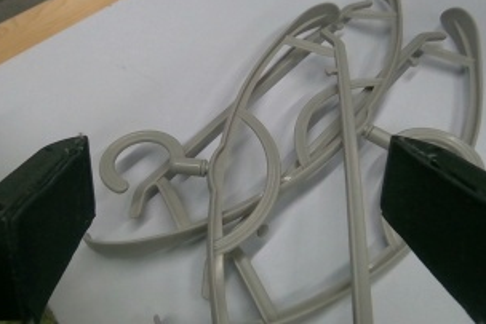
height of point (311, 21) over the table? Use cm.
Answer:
approximately 2 centimeters
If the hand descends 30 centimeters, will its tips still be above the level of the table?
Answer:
no
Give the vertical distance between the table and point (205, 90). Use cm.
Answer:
approximately 0 centimeters
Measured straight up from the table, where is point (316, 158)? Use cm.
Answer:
approximately 2 centimeters
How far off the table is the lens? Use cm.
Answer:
approximately 25 centimeters
